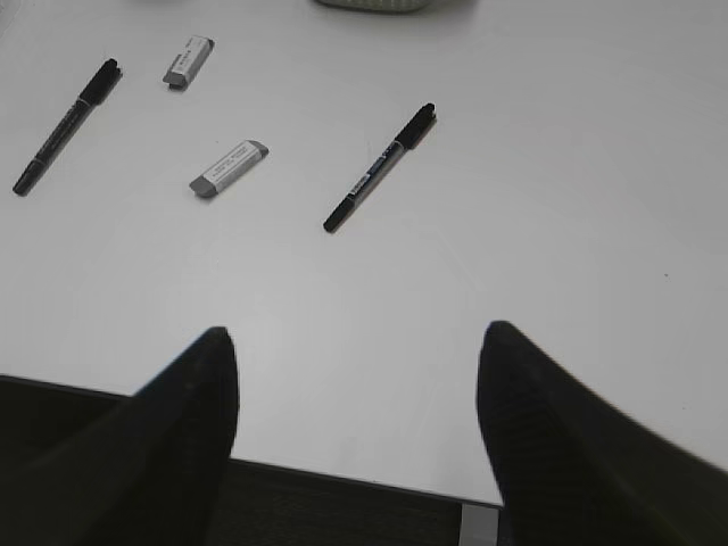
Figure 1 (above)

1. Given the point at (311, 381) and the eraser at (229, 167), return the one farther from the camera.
eraser at (229, 167)
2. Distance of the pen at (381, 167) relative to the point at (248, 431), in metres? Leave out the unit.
0.203
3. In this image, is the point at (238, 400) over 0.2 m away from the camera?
No
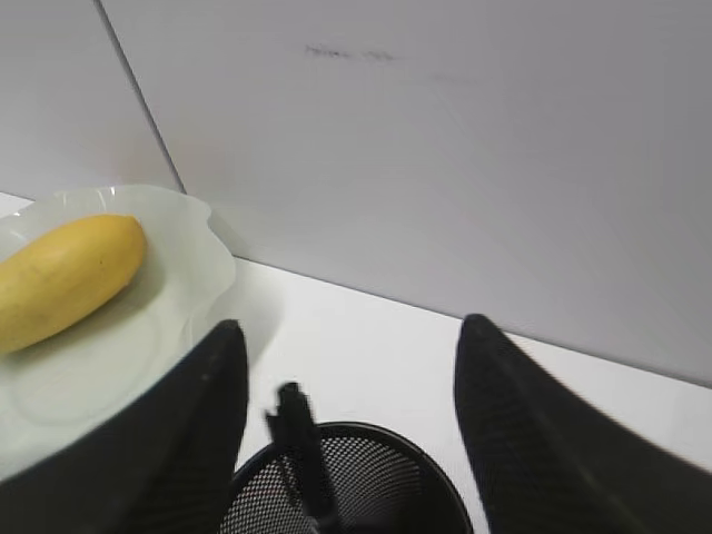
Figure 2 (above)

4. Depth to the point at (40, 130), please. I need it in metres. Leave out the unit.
0.395
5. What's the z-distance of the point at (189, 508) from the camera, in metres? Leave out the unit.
0.083
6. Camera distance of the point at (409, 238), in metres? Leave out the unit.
0.304
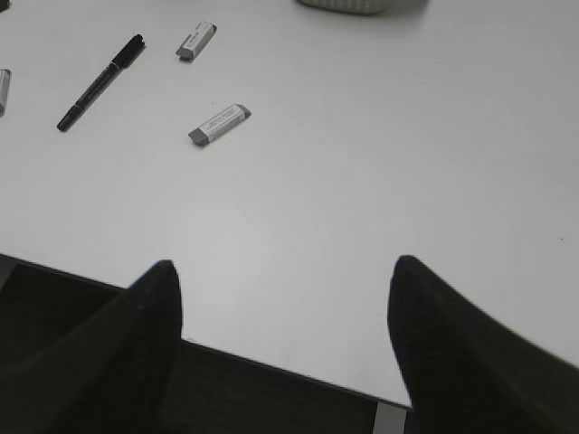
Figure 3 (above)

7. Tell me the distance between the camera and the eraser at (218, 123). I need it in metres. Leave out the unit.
0.417
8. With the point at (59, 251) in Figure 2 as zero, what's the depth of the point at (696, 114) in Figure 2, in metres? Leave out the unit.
-0.138
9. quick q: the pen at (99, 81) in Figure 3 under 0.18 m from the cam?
No
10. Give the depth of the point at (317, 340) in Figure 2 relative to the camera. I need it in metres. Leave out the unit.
0.333
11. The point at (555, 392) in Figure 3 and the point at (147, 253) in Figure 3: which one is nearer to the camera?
point at (555, 392) in Figure 3
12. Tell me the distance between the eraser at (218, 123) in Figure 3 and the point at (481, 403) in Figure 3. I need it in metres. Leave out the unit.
0.375
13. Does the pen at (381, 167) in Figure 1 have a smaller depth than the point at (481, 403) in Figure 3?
No
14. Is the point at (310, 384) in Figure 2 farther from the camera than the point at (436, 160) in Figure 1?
No
